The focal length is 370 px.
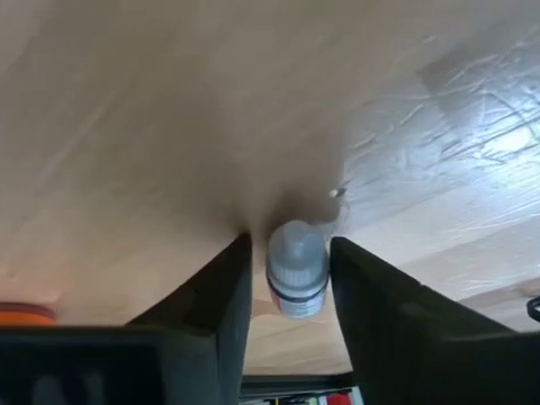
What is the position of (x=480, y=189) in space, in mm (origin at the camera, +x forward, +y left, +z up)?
(100, -57, 3)

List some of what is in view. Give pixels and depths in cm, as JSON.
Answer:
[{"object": "pale-capped bottle", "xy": [296, 268], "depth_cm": 9.6}, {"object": "orange cap", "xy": [1, 313], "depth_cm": 12.2}]

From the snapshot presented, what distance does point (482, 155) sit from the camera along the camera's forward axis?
8.6cm

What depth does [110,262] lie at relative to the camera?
107mm

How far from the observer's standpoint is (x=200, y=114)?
62mm

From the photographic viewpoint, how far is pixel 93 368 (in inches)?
1.34

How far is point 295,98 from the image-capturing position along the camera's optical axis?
0.062 metres

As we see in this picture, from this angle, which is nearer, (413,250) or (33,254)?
(33,254)

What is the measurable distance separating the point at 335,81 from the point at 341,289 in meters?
0.055

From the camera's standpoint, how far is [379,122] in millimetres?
71

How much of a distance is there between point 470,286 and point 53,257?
0.192m

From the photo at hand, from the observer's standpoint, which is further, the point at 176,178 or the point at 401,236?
the point at 401,236

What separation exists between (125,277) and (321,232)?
6.5 centimetres

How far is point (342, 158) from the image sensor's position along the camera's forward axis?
3.09 inches

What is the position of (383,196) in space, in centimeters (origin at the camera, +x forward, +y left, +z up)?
(9.5, -2.9, 0.2)

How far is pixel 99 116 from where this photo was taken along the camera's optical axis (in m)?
0.060

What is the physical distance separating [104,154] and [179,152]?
14mm
